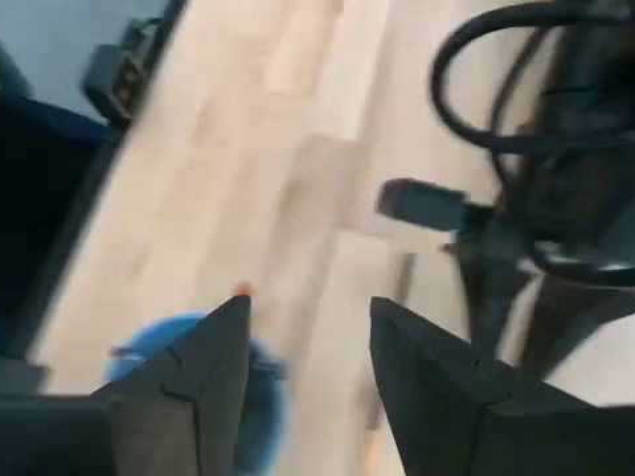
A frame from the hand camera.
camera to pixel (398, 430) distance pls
Around 88 millimeters
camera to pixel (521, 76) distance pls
Around 389 millimeters
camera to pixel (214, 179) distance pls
Around 354 millimeters
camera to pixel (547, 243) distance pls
Around 216 millimeters
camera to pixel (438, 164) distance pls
Around 362 millimeters
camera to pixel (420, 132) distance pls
Around 371 millimeters
